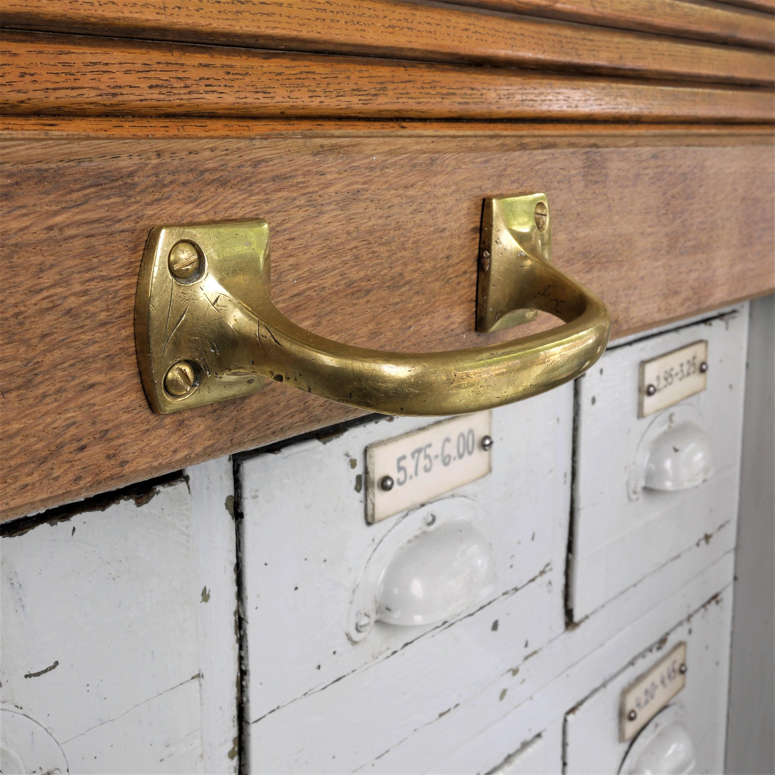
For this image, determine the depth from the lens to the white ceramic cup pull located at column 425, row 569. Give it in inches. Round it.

16 inches.

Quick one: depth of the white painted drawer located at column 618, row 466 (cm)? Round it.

It's about 50 centimeters away.

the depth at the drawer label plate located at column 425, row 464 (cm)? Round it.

Roughly 40 centimeters from the viewpoint.

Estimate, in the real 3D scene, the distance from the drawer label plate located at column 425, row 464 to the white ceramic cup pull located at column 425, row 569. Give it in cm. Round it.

It's about 3 centimeters.

